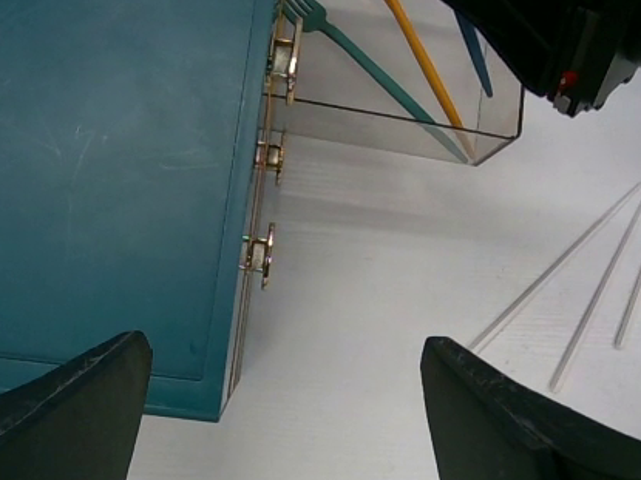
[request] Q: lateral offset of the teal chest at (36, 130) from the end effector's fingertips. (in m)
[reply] Looks like 0.103 m left.
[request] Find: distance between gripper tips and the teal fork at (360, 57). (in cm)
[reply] Close to 40.0 cm.
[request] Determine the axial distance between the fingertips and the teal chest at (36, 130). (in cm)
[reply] Something like 11.4 cm.
